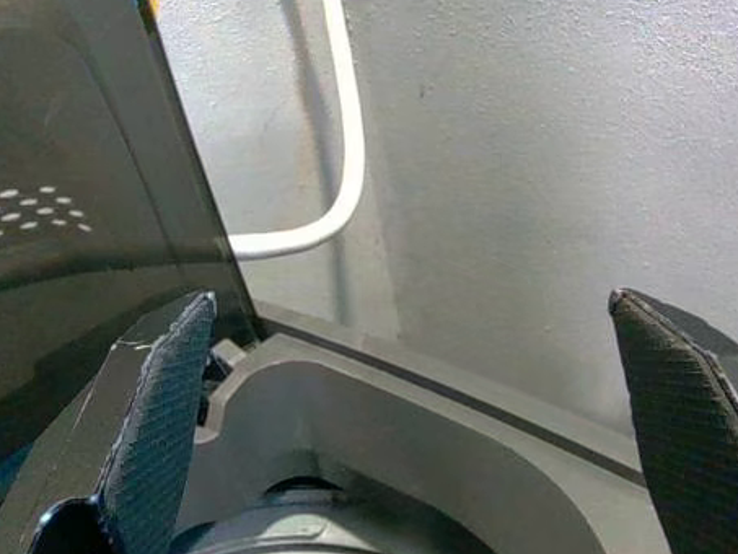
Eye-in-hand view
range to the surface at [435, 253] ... 30.2 inches
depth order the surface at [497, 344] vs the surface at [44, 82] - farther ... The surface at [497, 344]
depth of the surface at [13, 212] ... 12.1 inches
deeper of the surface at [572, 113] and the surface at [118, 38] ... The surface at [572, 113]
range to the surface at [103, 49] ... 12.8 inches
